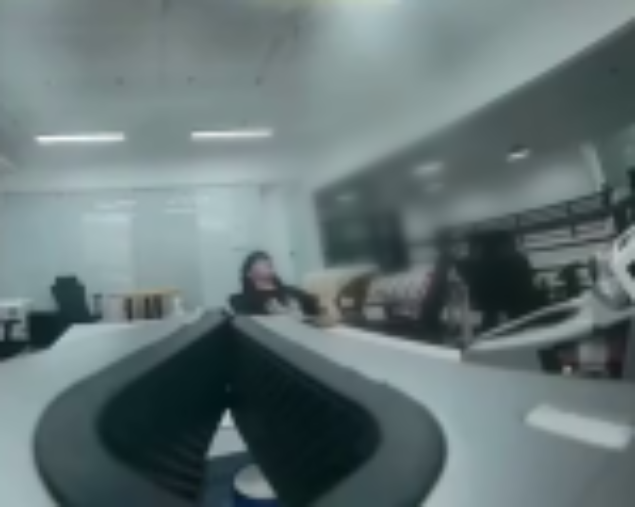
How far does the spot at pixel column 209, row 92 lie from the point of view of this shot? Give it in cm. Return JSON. {"estimate_cm": 504}
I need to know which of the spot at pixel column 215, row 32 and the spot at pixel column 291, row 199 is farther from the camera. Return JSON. {"estimate": "spot at pixel column 291, row 199"}
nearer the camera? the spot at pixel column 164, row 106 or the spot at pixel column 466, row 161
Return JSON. {"estimate": "spot at pixel column 164, row 106"}
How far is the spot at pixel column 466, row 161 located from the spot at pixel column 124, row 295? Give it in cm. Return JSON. {"estimate_cm": 795}
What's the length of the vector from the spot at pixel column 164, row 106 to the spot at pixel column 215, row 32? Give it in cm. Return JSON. {"estimate_cm": 219}
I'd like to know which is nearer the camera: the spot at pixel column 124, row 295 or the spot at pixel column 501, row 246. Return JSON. {"estimate": "spot at pixel column 501, row 246"}
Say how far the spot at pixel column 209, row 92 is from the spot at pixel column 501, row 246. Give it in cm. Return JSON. {"estimate_cm": 495}
